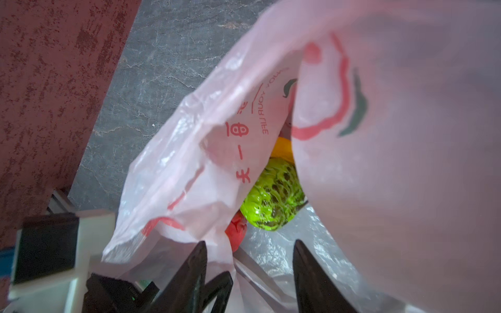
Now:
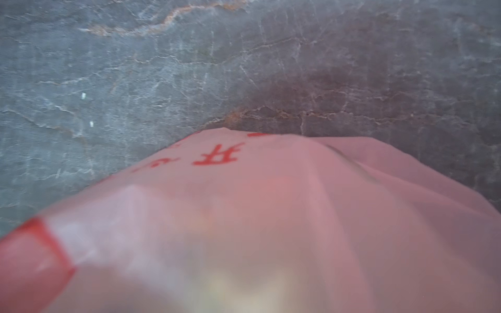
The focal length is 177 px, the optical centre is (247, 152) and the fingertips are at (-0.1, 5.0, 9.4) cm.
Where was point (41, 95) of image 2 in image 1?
[190, 67]
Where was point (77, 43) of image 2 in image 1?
[216, 34]
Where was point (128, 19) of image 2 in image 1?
[251, 16]
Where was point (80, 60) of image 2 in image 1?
[216, 45]
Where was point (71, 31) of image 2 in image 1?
[213, 27]
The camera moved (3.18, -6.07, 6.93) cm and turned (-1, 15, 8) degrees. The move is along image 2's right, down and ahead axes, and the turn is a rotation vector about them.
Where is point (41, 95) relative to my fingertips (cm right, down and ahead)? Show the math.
Match in image 1: (190, 67)
Lens distortion: small
Without the rotation = (190, 67) rotated by (1, -15, -8) degrees = (118, 64)
Parallax in x = 118 - 41 = 77 px
Pixels from centre = 118 - 247 = -129 px
Depth = (focal length × move right - pixels from centre × move ahead) / parallax = (177 × 3.18 - (-129) × 6.93) / 77 = (562.86 - (-893.97)) / 77 = 1456.83 / 77 = 18.9 cm
Right of the camera ≈ -22.2 cm
Down from the camera ≈ -5.7 cm
Offset = (right, down, depth) - fingertips = (-22.2, -5.7, 18.9) - (-0.1, 5.0, 9.4) = (-22.1, -10.7, 9.5) cm
Between the fingers? no
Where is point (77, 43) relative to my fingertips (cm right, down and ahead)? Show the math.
Match in image 1: (216, 34)
Lens distortion: small
Without the rotation = (216, 34) rotated by (1, -15, -8) degrees = (145, 27)
Parallax in x = 145 - 77 = 68 px
Pixels from centre = 145 - 247 = -102 px
Depth = (focal length × move right - pixels from centre × move ahead) / parallax = (177 × 3.18 - (-102) × 6.93) / 68 = (562.86 - (-706.86)) / 68 = 1269.72 / 68 = 18.7 cm
Right of the camera ≈ -18.0 cm
Down from the camera ≈ -10.8 cm
Offset = (right, down, depth) - fingertips = (-18.0, -10.8, 18.7) - (-0.1, 5.0, 9.4) = (-17.9, -15.8, 9.3) cm
Between the fingers? no
